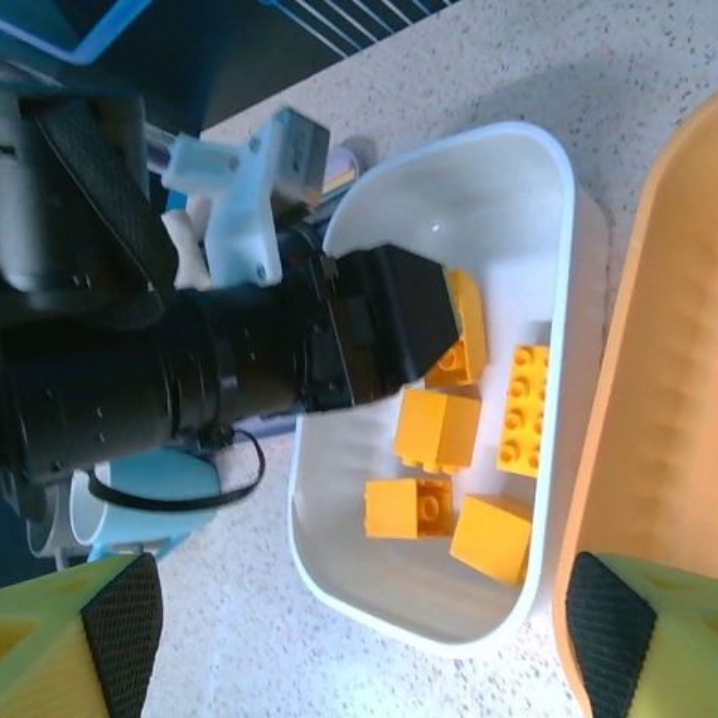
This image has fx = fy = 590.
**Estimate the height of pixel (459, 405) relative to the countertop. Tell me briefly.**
It's 2.5 centimeters up.

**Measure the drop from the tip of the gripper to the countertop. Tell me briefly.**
The tips are 21.1 centimeters up.

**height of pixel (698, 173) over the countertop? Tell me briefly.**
It's 4.6 centimeters up.

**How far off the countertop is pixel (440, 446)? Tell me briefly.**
Its height is 3.1 centimeters.

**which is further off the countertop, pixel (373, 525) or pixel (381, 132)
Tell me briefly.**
It's pixel (373, 525).

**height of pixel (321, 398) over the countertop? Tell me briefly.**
Its height is 12.9 centimeters.

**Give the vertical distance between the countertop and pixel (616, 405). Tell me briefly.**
Its height is 5.9 centimeters.

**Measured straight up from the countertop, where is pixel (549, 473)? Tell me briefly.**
Its height is 6.6 centimeters.

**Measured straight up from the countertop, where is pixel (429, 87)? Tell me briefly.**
Its height is 0.0 centimeters.

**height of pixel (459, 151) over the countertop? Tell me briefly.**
Its height is 5.8 centimeters.

